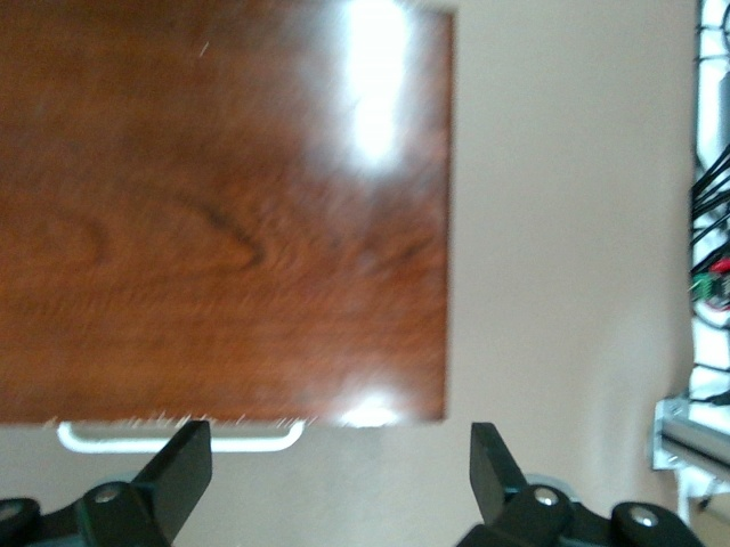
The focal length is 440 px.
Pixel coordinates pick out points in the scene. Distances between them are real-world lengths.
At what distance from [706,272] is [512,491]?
551 millimetres

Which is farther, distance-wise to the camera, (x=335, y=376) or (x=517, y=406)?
(x=517, y=406)

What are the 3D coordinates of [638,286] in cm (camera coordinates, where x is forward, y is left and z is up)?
(51.2, -31.5, -1.0)

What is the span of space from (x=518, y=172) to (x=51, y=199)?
43.6cm

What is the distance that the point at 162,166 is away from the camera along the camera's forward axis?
0.254 metres

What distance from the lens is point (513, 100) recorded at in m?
0.498

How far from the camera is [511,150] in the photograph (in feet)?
1.633

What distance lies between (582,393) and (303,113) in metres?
0.438

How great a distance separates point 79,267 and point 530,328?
43.3 cm

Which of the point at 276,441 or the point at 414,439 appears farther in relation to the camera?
the point at 414,439

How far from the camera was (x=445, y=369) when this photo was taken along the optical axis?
0.273m

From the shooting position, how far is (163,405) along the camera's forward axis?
0.841 feet

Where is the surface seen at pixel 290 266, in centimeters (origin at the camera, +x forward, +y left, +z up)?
(26.2, 4.6, 0.7)

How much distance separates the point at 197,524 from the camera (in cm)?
45.9

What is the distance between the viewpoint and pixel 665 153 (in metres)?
0.517

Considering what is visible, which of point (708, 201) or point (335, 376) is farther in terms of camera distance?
point (708, 201)

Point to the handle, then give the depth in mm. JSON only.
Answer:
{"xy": [251, 445], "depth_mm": 315}

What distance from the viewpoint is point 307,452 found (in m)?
0.472
